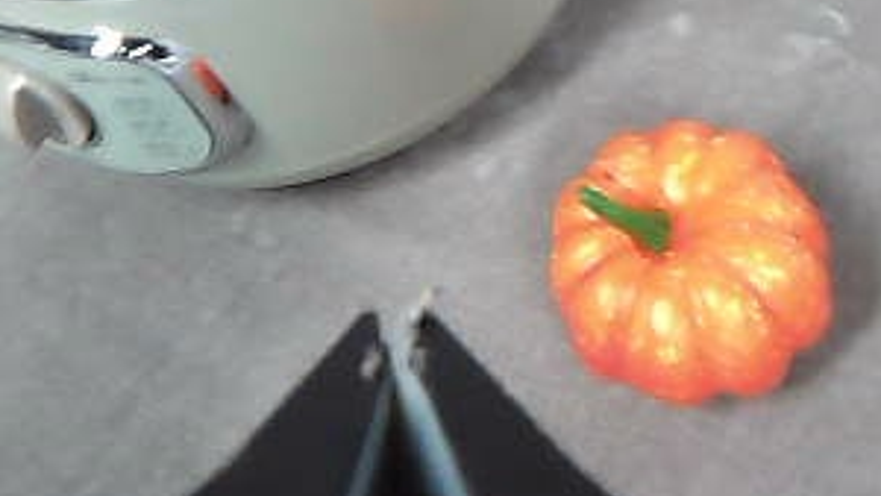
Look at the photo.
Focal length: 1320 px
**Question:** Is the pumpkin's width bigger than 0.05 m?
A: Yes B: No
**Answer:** A

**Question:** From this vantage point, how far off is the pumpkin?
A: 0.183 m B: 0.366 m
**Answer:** B

